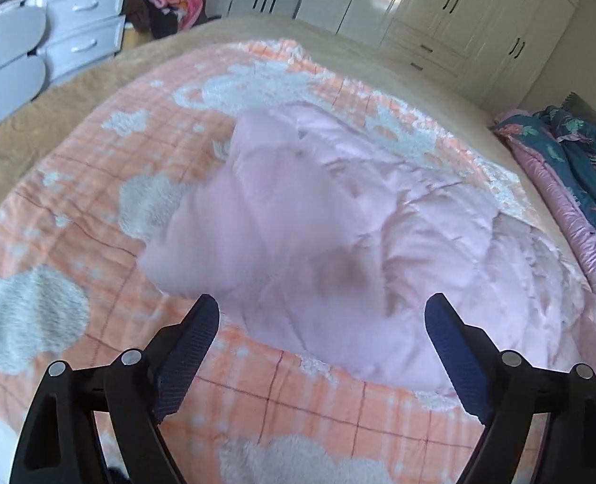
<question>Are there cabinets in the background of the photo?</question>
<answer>Yes, there are.</answer>
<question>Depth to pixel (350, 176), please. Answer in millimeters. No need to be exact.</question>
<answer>210mm</answer>
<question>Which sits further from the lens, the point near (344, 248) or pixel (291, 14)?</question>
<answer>Pixel (291, 14)</answer>
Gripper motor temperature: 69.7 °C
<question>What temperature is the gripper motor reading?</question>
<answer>69.7 °C</answer>
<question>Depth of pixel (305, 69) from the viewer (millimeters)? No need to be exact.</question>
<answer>657mm</answer>
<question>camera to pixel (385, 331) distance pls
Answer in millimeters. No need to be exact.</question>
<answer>145mm</answer>
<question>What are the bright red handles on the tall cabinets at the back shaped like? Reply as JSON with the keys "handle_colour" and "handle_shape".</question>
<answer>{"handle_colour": "dark, not bright red", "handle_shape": "slim bars"}</answer>
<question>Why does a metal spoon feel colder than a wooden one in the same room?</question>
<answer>Metal conducts heat away from your hand faster than wood does, so it feels colder even at the same temperature.</answer>
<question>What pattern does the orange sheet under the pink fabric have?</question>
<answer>It has a grid of lines with pale, cloud-like patches scattered over it.</answer>
